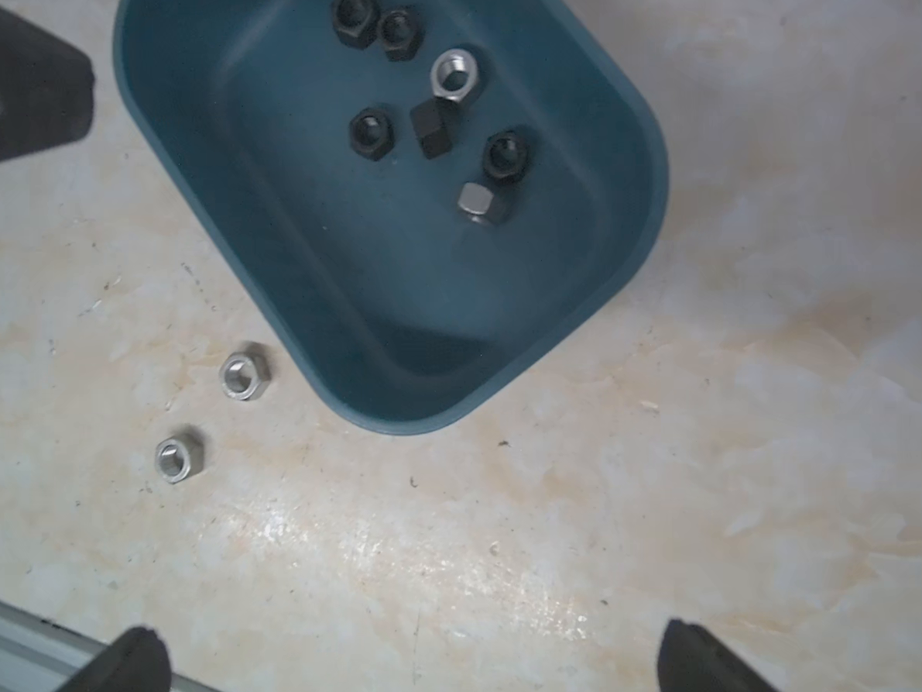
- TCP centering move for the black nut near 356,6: 3.3cm to the left; 11.1cm up
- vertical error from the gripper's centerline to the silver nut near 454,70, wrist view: 8.3cm up
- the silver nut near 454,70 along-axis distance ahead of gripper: 23.0cm
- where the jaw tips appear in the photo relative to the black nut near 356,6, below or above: below
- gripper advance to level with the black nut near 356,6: 25.0cm
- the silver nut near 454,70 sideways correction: 1.7cm to the right
